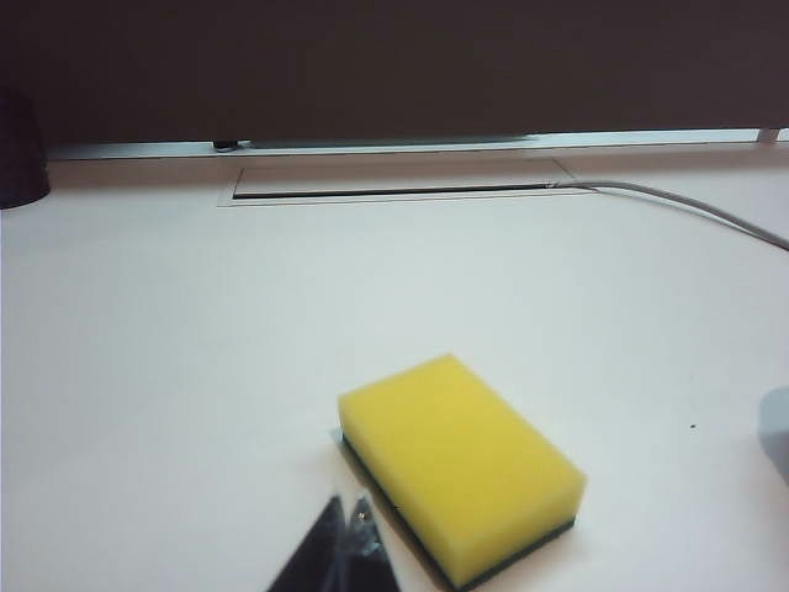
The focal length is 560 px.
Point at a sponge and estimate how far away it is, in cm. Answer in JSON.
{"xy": [483, 490], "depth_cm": 23.8}
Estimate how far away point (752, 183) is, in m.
0.636
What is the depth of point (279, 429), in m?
0.308
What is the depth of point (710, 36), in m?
0.657
